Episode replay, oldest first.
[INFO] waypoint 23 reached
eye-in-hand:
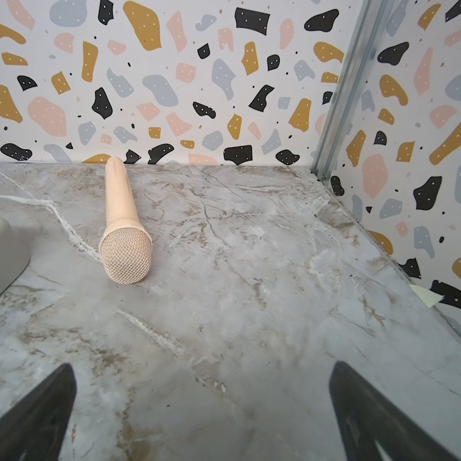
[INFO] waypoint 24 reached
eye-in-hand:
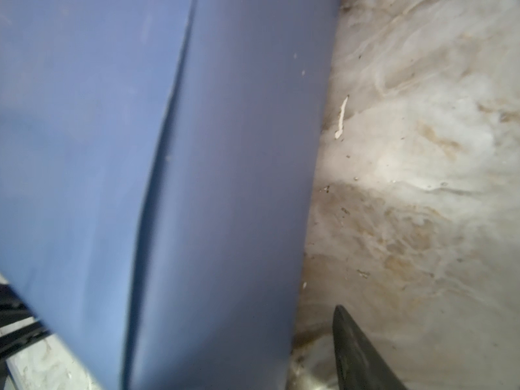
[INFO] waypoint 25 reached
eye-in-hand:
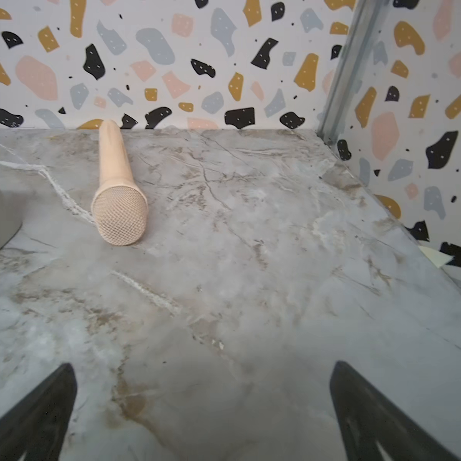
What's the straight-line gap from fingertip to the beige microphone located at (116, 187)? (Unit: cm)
The gap is 17.0 cm.
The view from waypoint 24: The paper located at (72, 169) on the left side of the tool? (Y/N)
Y
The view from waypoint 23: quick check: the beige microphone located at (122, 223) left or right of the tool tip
That's left.
